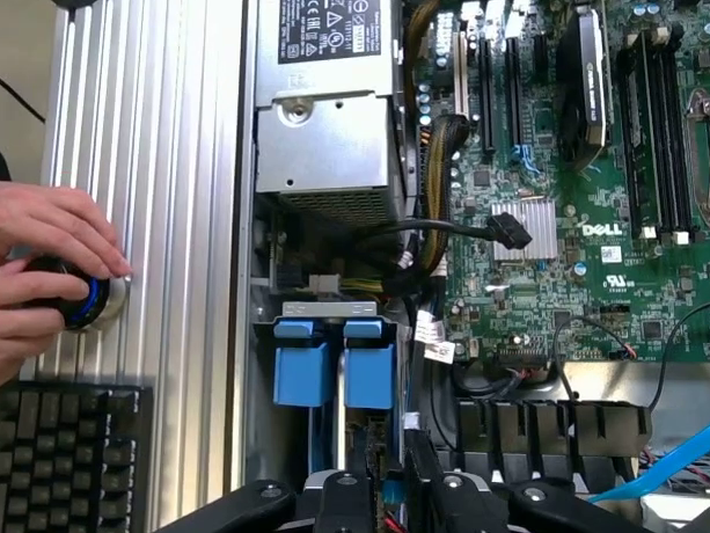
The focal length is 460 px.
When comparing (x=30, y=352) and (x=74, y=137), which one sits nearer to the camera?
(x=30, y=352)

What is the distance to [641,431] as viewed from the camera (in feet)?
0.785

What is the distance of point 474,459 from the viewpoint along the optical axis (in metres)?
0.249

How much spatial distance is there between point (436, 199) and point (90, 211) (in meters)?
0.287

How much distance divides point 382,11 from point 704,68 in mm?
267

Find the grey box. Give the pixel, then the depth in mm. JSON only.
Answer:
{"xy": [323, 108], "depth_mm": 217}

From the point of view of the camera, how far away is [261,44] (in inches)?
8.86

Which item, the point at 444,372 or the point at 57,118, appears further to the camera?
the point at 57,118

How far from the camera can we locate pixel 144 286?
405 mm

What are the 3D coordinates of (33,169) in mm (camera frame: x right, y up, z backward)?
(-1020, 306, -1425)

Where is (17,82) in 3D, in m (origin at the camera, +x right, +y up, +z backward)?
(-1.133, 0.617, -1.516)

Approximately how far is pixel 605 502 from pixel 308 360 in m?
0.171

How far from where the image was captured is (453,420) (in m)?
0.332

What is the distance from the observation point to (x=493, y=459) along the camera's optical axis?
248mm

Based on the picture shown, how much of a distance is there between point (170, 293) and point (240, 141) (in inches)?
9.07

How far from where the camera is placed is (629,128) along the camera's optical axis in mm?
329

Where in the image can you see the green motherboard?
(539, 246)

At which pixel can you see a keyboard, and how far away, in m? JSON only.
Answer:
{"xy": [64, 466], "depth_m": 0.351}

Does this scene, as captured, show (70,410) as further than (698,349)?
Yes

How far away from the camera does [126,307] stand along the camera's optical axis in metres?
0.405

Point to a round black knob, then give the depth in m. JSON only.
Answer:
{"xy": [83, 298], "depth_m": 0.362}
